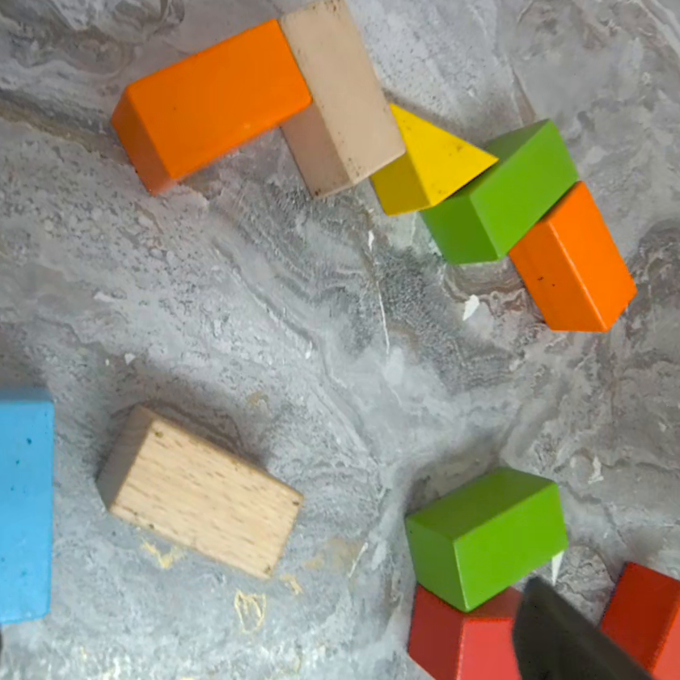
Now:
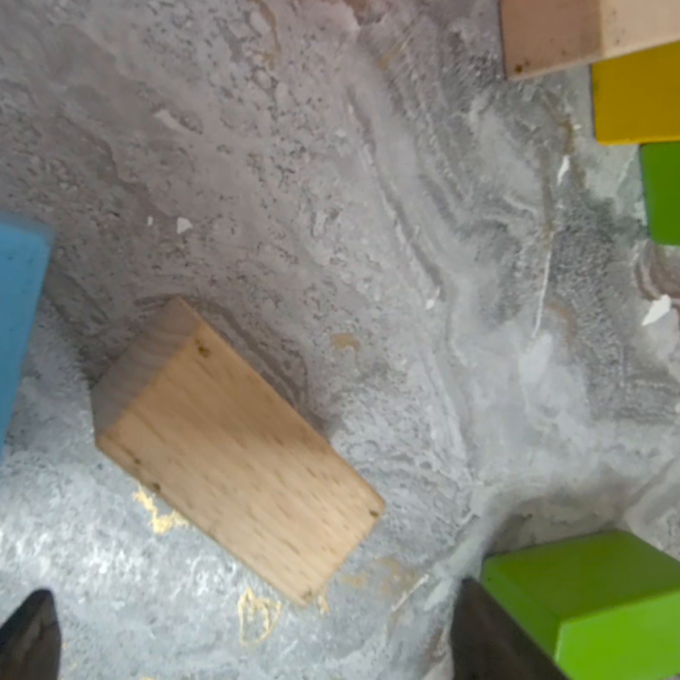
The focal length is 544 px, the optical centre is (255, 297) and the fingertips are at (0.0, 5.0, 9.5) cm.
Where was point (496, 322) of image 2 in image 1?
[357, 351]
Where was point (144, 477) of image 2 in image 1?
[142, 523]
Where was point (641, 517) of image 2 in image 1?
[513, 453]
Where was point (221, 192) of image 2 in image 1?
[148, 329]
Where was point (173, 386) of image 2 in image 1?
[146, 462]
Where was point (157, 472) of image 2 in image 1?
[149, 517]
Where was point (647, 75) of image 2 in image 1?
[394, 175]
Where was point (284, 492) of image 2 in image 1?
[232, 506]
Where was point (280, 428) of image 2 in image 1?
[219, 466]
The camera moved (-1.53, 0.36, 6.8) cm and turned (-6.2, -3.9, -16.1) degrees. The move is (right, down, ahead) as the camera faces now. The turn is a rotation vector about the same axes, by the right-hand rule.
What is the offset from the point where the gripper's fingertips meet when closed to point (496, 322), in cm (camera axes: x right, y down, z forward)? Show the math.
Match in image 1: (357, 351)
Lens distortion: small
Corrected for the turn = (357, 351) rotated by (6.2, 3.9, 16.1) degrees = (383, 325)
Disparity in x = 383 - 496 = -113 px
Pixels from centre = 383 - 255 = 128 px
Depth = (focal length * move right - pixels from centre * move ahead) / disparity = (544 * (-1.53) - 128 * 6.8) / (-113) = (-832.32 - 870.4) / (-113) = -1702.72 / (-113) = 15.1 cm
Right of the camera = (x - centre x) * depth / focal length = (496 - 255) * 15.1 / 544 = 6.7 cm
Down from the camera = (y - centre y) * depth / focal length = (322 - 297) * 15.1 / 544 = 0.7 cm
From the fingertips = (right, down, depth) - fingertips = (6.7, 0.7, 15.1) - (0.0, 5.0, 9.5) = (6.7, -4.3, 5.6) cm
Is that point where the fingertips would close? no
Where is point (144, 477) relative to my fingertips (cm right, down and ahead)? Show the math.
Match in image 1: (142, 523)
Lens distortion: small, but non-square pixels can throw off triangulation
Depth by eye: about 10.1 cm
Right of the camera: about -2.1 cm
Down from the camera: about 3.1 cm
From the fingertips = (right, down, depth) - fingertips = (-2.1, 3.1, 10.1) - (0.0, 5.0, 9.5) = (-2.1, -1.9, 0.6) cm
Is that point where the fingertips would close? maybe
